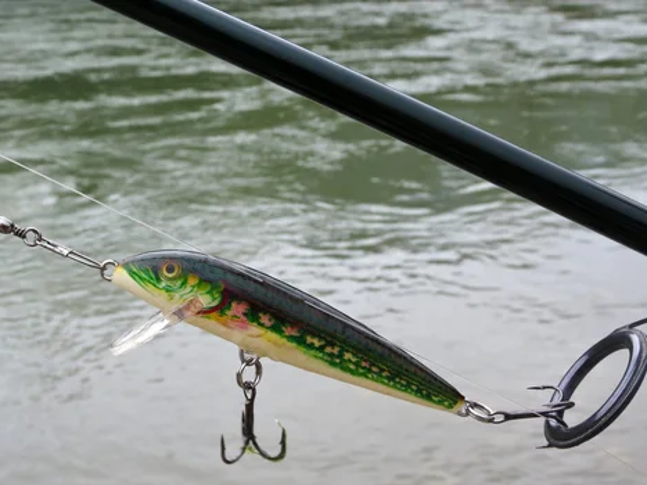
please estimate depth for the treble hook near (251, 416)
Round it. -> 29 centimetres
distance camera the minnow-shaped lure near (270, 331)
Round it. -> 26 centimetres
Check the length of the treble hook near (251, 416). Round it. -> 2 centimetres
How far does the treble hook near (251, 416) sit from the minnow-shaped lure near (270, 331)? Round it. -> 3 centimetres
